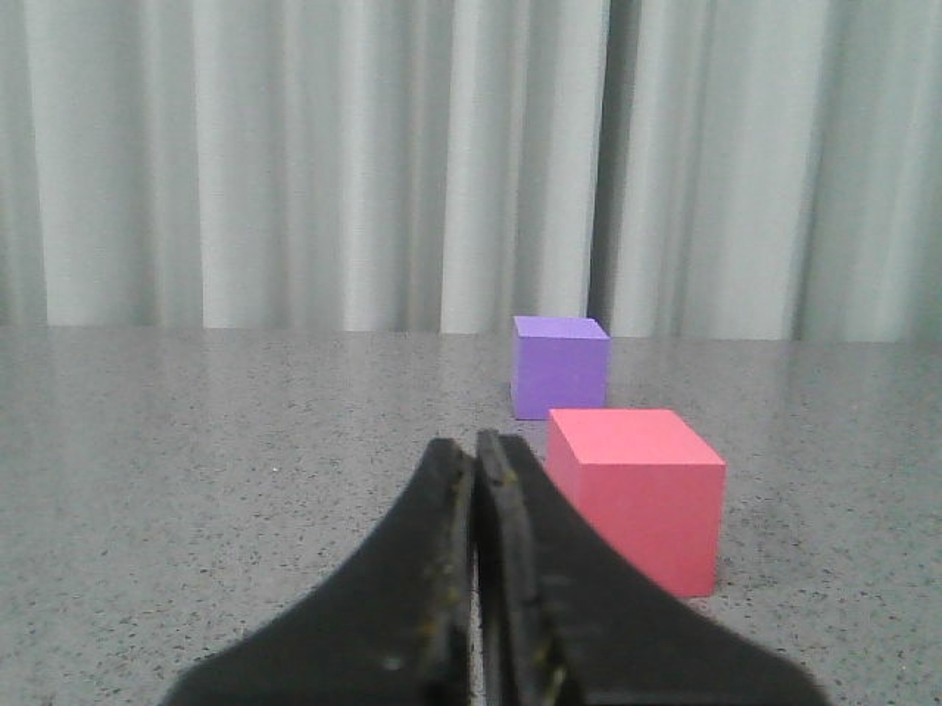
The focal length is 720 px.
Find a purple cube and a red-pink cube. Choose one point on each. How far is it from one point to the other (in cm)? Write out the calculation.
Purple cube: pixel (560, 366), depth ~ 48.6 cm
Red-pink cube: pixel (636, 496), depth ~ 29.1 cm
Gap across the image ~ 4.0 cm
Depth gap = 48.6 - 29.1 = 19.5 cm
Total distance = sqrt(gap across the image**2 + depth gap**2) = sqrt(4.0**2 + 19.5**2) = 19.9 cm
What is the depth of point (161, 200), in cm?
70.3
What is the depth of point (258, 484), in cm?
38.9
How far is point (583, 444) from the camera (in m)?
0.303
